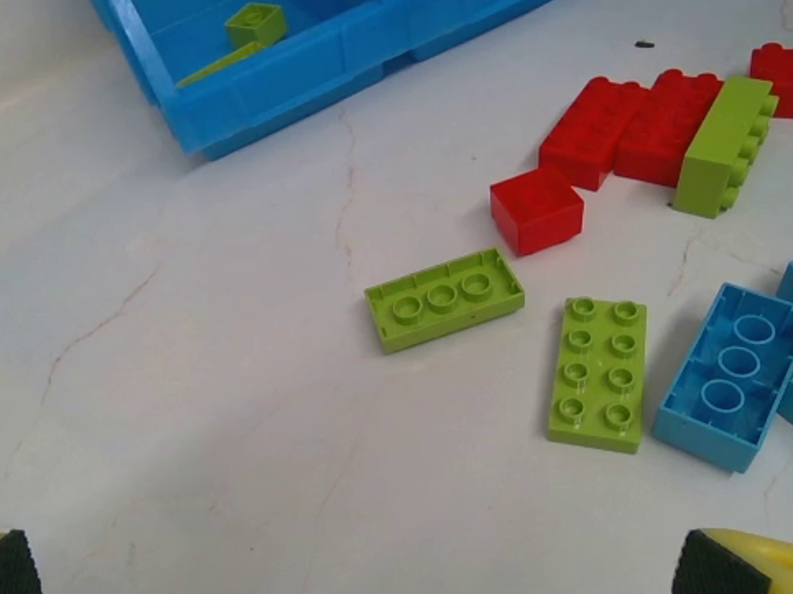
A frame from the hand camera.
Keeping the small green brick @ [736, 127] where it is, which way must the lime green brick @ [260, 23] be moved to reach it, right or left?
right

On the screen, to get to the lime green brick @ [260, 23], which vertical direction does the small green brick @ [736, 127] need to take?
up

With the camera as the reference point, is the lime green brick @ [260, 23] farther or closer than the small green brick @ [736, 127]?
farther

